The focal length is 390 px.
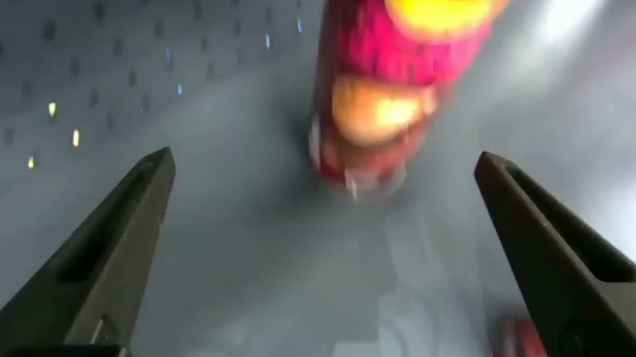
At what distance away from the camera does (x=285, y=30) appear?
0.294 metres

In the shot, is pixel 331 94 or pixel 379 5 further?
pixel 331 94

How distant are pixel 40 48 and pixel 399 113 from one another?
0.190 meters

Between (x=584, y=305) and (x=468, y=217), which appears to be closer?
(x=584, y=305)

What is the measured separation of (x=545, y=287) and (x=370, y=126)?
101 millimetres

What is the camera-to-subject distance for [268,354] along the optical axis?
0.194 metres

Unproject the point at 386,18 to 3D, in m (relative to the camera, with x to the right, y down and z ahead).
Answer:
(0.022, -0.053, 0.128)

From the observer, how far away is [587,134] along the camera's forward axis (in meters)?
0.266

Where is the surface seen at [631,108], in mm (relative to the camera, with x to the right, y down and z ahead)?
(220, -49, 279)

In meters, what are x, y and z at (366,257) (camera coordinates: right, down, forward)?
(0.027, 0.046, 0.220)

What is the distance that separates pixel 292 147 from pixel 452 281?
0.125 meters

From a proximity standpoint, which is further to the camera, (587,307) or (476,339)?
(476,339)

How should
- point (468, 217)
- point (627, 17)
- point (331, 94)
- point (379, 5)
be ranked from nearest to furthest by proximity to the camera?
point (379, 5)
point (331, 94)
point (468, 217)
point (627, 17)

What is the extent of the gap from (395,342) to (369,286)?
0.101ft

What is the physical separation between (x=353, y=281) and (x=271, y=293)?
0.046 m

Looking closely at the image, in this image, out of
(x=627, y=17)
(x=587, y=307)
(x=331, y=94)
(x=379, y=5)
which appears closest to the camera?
(x=587, y=307)

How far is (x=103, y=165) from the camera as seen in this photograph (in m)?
0.239

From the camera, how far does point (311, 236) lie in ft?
0.736

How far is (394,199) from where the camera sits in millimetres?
238

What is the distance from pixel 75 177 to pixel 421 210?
0.217m

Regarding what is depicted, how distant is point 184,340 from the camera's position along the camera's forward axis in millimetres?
194

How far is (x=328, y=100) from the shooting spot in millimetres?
180

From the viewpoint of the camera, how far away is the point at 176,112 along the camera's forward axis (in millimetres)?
262
